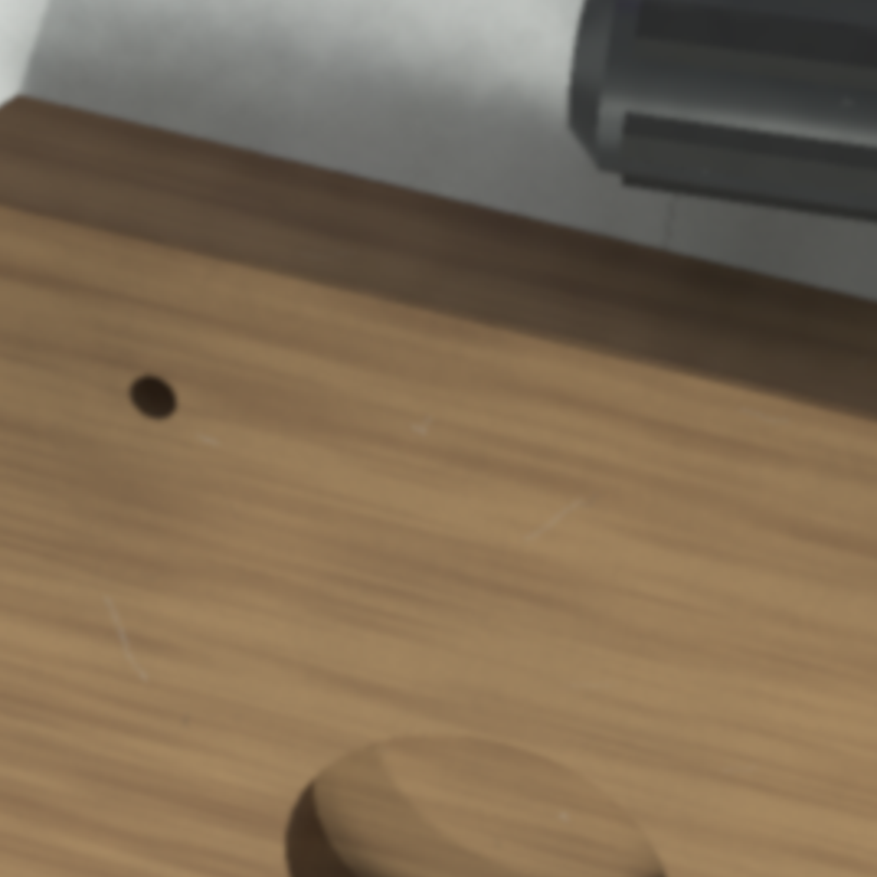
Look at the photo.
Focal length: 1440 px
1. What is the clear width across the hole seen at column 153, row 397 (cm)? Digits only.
0.5
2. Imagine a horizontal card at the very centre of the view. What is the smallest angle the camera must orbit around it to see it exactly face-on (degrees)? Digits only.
33
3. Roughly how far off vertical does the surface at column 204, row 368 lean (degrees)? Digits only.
90
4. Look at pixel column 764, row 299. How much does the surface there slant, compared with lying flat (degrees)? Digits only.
90
